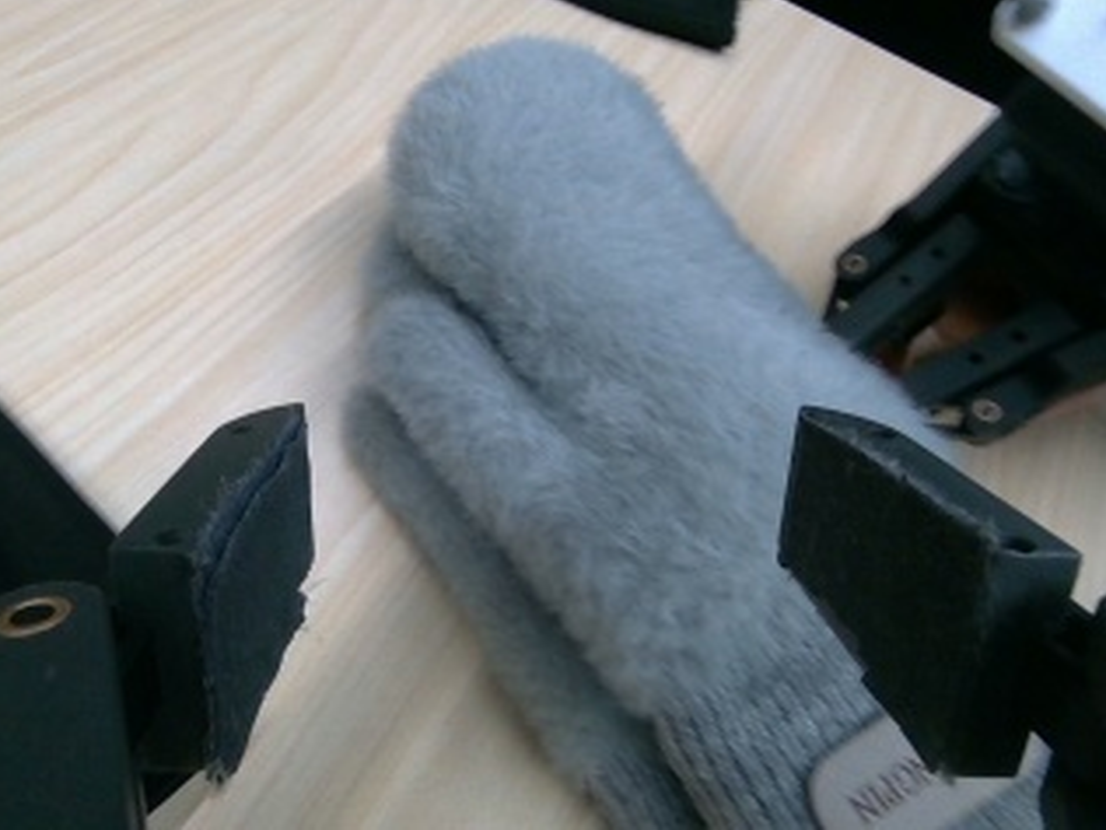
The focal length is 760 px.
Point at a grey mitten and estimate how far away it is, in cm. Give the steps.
Position in the image: (600, 358)
Edge pixels: (508, 557), (791, 291)
Size in the image = sqrt((791 - 508)^2 + (557 - 291)^2) = 388 px
Actual size: about 9.8 cm
Distance = focal length * actual size / size in the image = 760 * 9.8 / 388 = 19.2 cm
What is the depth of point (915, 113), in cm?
36.6
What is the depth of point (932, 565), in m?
0.075
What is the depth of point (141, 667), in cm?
6.7
